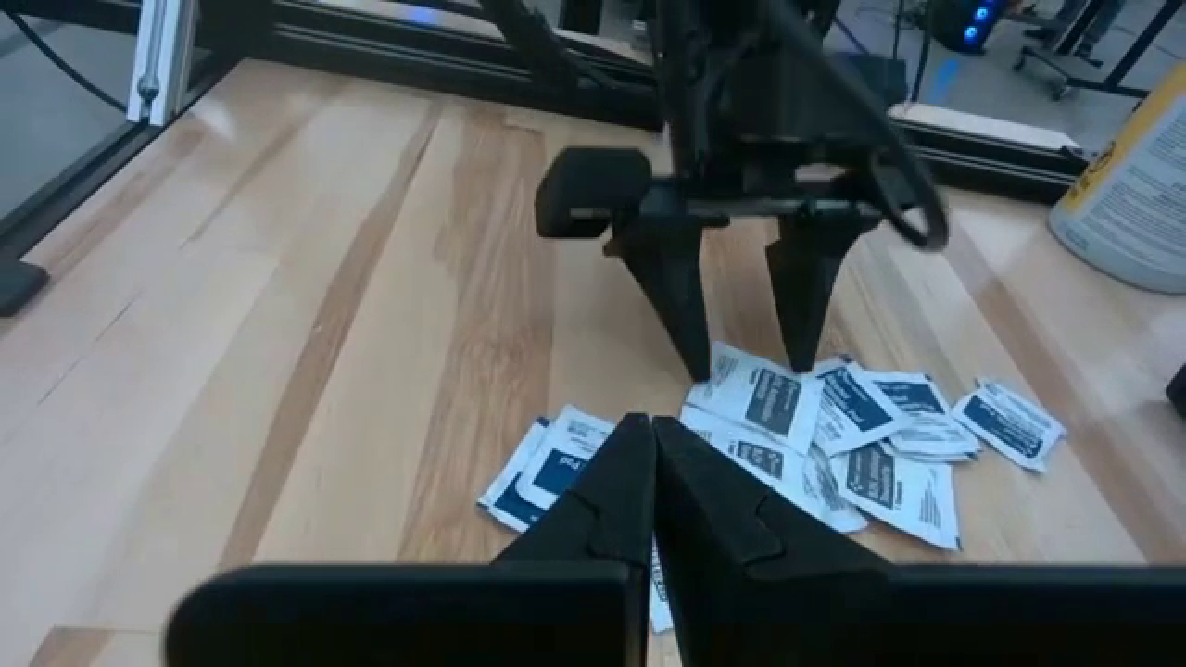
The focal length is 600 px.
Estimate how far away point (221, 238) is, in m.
0.291
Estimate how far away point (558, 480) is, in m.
0.229
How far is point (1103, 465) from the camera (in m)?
0.294
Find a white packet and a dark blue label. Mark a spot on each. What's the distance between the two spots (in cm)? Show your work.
White packet: pixel (755, 395), depth ≈ 27.7 cm
Dark blue label: pixel (983, 414), depth ≈ 30.2 cm
Offset across the image ≈ 12.3 cm
Depth offset = 30.2 − 27.7 = 2.5 cm
Straight-line distance = √(offset across the image² + depth offset²) = √(12.3² + 2.5²) = 12.6 cm
